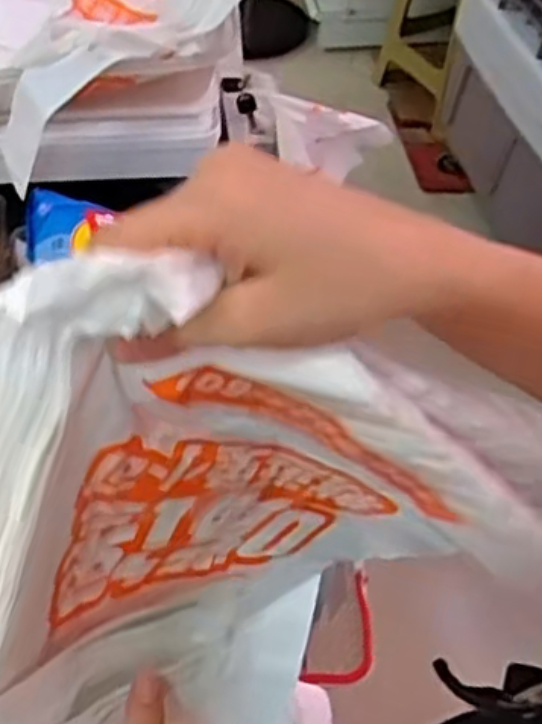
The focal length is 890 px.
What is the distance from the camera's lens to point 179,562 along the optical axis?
1.518 ft

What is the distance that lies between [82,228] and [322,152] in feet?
1.875

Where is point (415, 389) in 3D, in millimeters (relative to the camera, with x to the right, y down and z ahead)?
(52, 10, 347)

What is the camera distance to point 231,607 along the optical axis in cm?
48.3

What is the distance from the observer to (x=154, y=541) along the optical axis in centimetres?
43.5

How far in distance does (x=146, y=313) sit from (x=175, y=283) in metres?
0.015

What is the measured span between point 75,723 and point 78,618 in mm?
48

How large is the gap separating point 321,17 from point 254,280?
2103 millimetres

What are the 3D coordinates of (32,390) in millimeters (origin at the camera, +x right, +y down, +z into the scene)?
(-82, 10, 298)

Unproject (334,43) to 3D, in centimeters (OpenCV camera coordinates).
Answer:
(14.4, -77.3, 218.2)

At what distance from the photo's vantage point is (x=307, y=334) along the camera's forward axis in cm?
30.5

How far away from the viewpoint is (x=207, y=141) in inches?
27.71

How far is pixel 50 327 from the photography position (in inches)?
11.40

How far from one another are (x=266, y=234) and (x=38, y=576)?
0.172 meters

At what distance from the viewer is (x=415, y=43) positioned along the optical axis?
2.113 m

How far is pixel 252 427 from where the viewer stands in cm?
38.9

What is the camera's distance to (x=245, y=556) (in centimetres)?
48.6

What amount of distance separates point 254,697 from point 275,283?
0.316 metres
